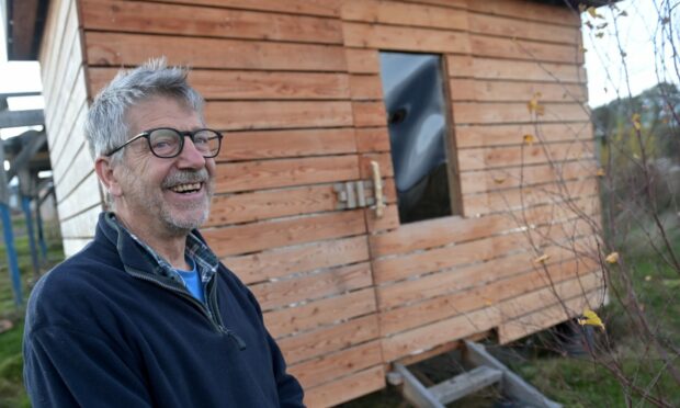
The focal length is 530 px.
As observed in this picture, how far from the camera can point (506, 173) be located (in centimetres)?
461

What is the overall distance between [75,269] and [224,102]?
1.99 m

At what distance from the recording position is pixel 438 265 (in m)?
4.11

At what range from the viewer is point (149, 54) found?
292 cm

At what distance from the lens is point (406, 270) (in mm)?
3936

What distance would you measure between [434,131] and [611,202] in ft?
6.09

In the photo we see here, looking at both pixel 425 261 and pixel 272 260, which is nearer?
pixel 272 260

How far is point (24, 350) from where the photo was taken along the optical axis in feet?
4.17

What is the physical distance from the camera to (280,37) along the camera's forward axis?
341 cm

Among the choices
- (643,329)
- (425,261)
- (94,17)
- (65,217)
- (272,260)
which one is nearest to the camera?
(643,329)

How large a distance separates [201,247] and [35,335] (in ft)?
2.25

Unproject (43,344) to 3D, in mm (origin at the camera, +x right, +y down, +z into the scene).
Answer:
(-657, 312, 1164)

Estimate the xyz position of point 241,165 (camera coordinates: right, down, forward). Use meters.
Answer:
(-0.60, -0.24, 3.21)

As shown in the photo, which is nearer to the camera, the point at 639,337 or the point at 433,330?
the point at 639,337

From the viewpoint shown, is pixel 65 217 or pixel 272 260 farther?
pixel 65 217

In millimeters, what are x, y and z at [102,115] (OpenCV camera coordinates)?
(-722, -269, 1599)

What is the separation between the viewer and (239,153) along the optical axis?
321cm

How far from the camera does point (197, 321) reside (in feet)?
4.85

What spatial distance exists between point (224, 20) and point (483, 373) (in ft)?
10.1

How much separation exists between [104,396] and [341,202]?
99.5 inches

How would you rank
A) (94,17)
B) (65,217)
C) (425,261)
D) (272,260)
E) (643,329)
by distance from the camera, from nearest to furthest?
(643,329) < (94,17) < (272,260) < (425,261) < (65,217)

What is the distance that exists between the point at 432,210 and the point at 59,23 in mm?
2961

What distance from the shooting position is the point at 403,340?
3898mm
